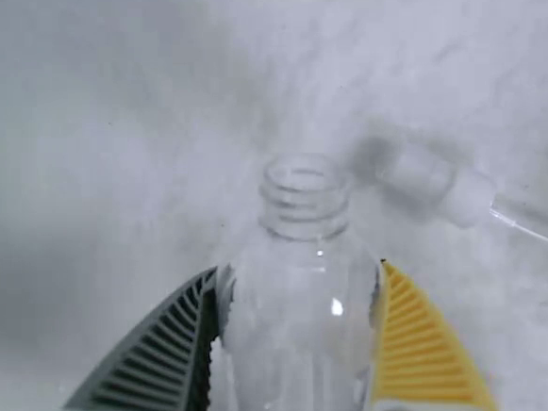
(1) How far away from the viewer does the point at (131, 176) sit?
a) 178 millimeters
b) 23 millimeters
c) 90 millimeters
d) 45 millimeters
Solution: a
(2) How far away from the viewer does the point at (193, 405) sit?
a) 84 millimeters
b) 29 millimeters
c) 49 millimeters
d) 17 millimeters
Solution: a
(3) How far away from the viewer does the point at (120, 374) sit?
a) 390 millimeters
b) 183 millimeters
c) 40 millimeters
d) 86 millimeters
Solution: d
(4) How far away from the viewer does the point at (17, 100) sit?
a) 353 millimeters
b) 172 millimeters
Solution: b
